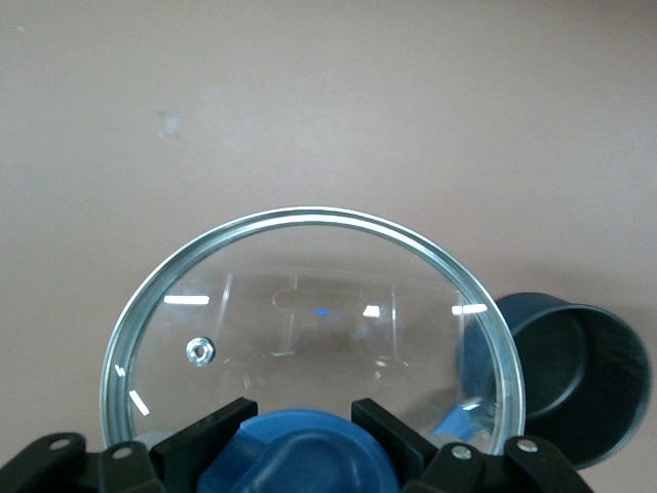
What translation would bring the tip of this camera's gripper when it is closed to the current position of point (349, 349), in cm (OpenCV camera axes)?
(3.2, 5.6, 31.5)

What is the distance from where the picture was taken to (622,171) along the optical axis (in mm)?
443

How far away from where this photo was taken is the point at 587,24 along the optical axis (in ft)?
1.376

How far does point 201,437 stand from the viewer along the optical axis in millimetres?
116

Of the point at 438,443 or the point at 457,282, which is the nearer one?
the point at 438,443

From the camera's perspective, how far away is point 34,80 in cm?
38.7

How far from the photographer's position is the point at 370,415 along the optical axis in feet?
0.424

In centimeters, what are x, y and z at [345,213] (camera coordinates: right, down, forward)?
(0.7, -2.0, 20.6)

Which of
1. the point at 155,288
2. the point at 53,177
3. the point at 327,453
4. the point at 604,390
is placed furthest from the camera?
the point at 604,390

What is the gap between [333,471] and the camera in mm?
119

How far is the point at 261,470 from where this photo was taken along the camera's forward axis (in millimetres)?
120

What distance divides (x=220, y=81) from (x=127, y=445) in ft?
1.222

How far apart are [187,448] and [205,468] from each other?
2.2 cm

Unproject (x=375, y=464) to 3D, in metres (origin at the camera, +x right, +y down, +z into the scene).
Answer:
(0.010, 0.051, 0.095)

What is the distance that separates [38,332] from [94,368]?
6.9 centimetres

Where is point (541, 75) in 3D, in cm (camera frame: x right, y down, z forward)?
(22.5, -18.8, 42.3)

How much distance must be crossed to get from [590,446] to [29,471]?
0.483m

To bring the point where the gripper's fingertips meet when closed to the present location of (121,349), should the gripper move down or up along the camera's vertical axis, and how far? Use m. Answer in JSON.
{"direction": "up", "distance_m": 0.019}

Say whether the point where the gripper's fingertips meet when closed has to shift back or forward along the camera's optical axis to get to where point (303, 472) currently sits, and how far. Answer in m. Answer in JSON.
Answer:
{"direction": "back", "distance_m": 0.047}

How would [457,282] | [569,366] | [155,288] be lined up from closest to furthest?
[155,288] < [457,282] < [569,366]

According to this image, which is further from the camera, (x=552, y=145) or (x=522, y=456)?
(x=552, y=145)

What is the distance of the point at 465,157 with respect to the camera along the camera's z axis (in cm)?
42.8

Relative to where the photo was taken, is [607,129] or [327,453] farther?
[607,129]

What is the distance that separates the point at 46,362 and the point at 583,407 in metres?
0.589

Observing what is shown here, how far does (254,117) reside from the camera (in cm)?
40.7

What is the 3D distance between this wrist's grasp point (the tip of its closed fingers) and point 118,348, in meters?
0.085

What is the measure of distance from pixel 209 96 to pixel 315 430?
0.369 meters
